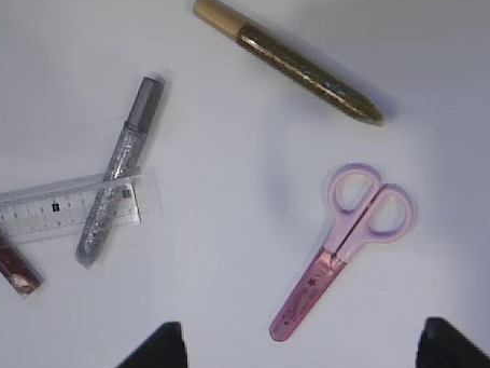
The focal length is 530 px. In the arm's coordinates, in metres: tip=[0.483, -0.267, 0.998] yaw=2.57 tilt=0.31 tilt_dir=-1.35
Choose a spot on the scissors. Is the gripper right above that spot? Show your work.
Scissors: at (352, 230)
Spot straight below the gripper: (366, 196)
Gap right in the image ~ -0.007 m
Gap up in the image ~ -0.020 m
Image right, in the arm's axes = (cos(yaw), sin(yaw)) = (cos(2.57), sin(2.57)) = (-0.841, 0.541)
Image up, in the arm's axes = (-sin(yaw), cos(yaw)) = (-0.541, -0.841)
Move = gap right * image right + gap up * image up = -0.007 * (-0.841, 0.541) + (-0.020) * (-0.541, -0.841) = (0.017, 0.013) m
Target = tip + move = (0.483, -0.267) + (0.017, 0.013) = (0.500, -0.254) m
Distance to move = sqrt(0.017**2 + 0.013**2) = 0.021 m
Lined up (within 0.02 m)? 0.021 >= 0.02, so no
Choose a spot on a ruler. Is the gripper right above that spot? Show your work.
Ruler: at (49, 210)
Spot straight below the gripper: (366, 196)
Gap right in the image ~ -0.203 m
Gap up in the image ~ -0.013 m
Image right, in the arm's axes = (cos(yaw), sin(yaw)) = (cos(2.57), sin(2.57)) = (-0.841, 0.541)
Image up, in the arm's axes = (-sin(yaw), cos(yaw)) = (-0.541, -0.841)
Move = gap right * image right + gap up * image up = -0.203 * (-0.841, 0.541) + (-0.013) * (-0.541, -0.841) = (0.178, -0.099) m
Target = tip + move = (0.483, -0.267) + (0.178, -0.099) = (0.661, -0.366) m
Distance to move = sqrt(0.178**2 + (-0.099)**2) = 0.204 m
Lined up (within 0.02 m)? 0.204 >= 0.02, so no
